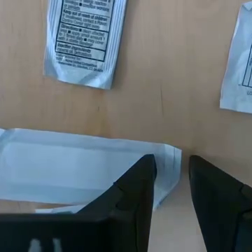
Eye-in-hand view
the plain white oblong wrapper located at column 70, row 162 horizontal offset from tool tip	left: 4.5 centimetres
